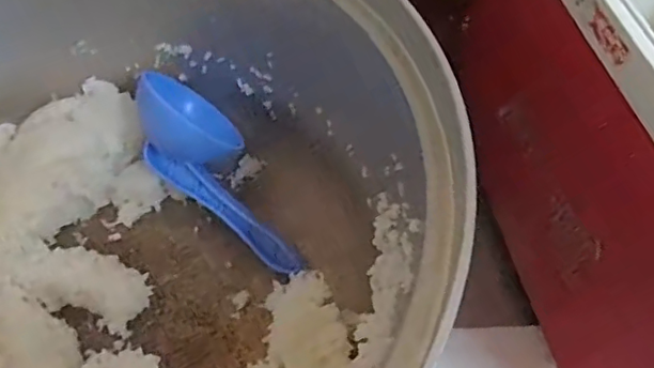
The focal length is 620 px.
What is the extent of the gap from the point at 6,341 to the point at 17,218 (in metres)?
0.11

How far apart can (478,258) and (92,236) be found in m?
0.42

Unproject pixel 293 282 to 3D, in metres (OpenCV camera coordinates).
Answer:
(-0.025, 0.074, 0.461)

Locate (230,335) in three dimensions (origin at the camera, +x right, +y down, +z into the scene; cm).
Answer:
(-7.3, 11.5, 47.0)

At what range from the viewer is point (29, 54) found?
0.52 metres

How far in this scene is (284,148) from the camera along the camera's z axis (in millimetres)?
549

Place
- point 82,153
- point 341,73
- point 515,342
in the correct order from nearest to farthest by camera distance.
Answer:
point 341,73, point 82,153, point 515,342

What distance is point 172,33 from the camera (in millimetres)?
517

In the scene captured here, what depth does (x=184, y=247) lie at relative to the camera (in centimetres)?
51.3

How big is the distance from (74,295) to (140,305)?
49 mm

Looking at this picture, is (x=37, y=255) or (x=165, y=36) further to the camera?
(x=165, y=36)

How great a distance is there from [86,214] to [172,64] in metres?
0.15

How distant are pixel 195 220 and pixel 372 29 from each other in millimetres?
241

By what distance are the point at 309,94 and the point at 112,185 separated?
194 mm

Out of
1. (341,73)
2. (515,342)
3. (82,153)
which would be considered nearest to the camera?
(341,73)

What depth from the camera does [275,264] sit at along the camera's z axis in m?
0.48

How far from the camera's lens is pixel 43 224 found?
50.4 centimetres

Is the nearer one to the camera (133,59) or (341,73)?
(341,73)

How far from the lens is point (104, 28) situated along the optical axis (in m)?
0.52

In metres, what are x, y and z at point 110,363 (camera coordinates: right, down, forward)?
(-0.148, 0.123, 0.424)

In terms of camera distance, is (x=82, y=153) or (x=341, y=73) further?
(x=82, y=153)

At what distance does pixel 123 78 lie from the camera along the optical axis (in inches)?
21.71

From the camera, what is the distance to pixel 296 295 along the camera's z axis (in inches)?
17.46
